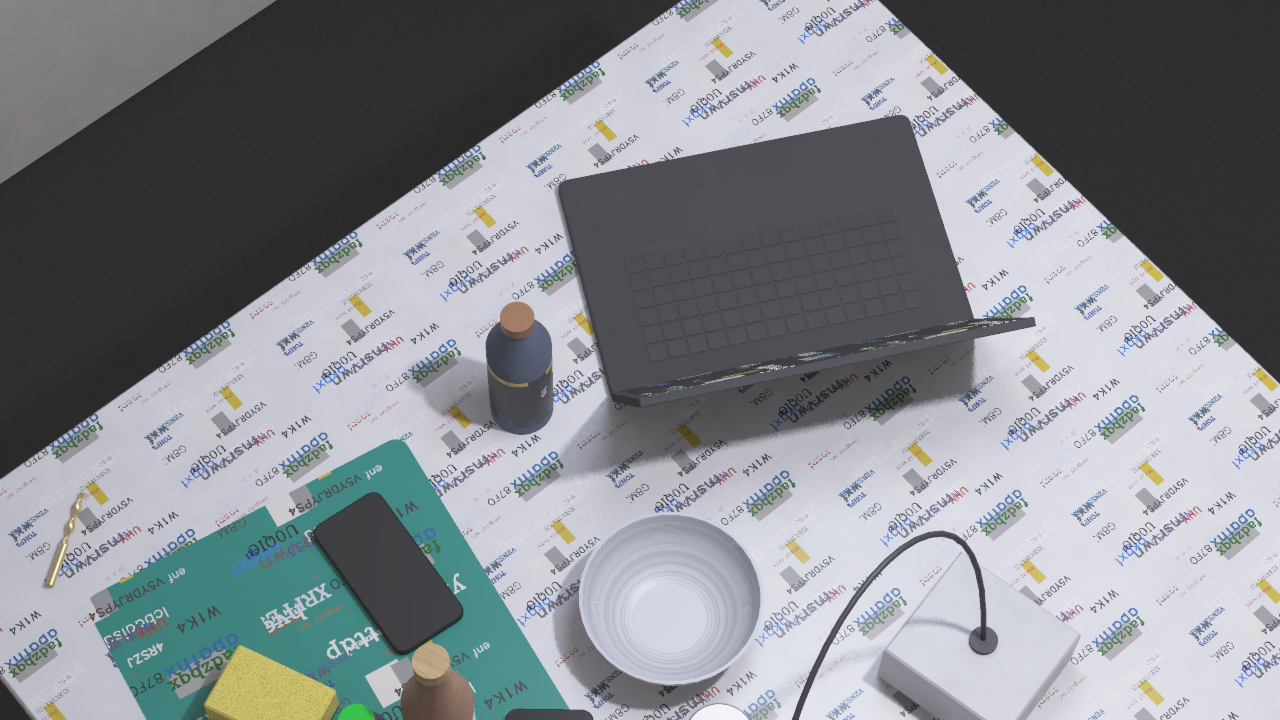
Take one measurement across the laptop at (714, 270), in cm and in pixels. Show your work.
Physical size ≈ 35.1 cm
Edges: (585, 297), (943, 223)
Size in the image = √((943 − 585)² + (297 − 223)²) = 366 px
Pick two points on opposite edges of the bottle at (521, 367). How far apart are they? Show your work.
Physical size ≈ 5.7 cm
Edges: (487, 369), (552, 367)
Size in the image = √((552 − 487)² + (369 − 367)²) = 65 px
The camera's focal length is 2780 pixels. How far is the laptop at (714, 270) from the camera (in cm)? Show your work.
Depth = focal length × physical size / size in the image = 2780 × 35.1 / 366 = 266.6 cm
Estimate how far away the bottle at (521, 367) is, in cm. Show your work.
Depth = focal length × physical size / size in the image = 2780 × 5.7 / 65 = 243.8 cm
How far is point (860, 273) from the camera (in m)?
2.630
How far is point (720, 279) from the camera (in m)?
2.624
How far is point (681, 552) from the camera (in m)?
2.494
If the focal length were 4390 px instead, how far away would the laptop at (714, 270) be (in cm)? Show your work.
Depth = focal length × physical size / size in the image = 4390 × 35.1 / 366 = 421.0 cm
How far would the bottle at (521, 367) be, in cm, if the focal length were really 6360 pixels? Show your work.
Depth = focal length × physical size / size in the image = 6360 × 5.7 / 65 = 557.7 cm
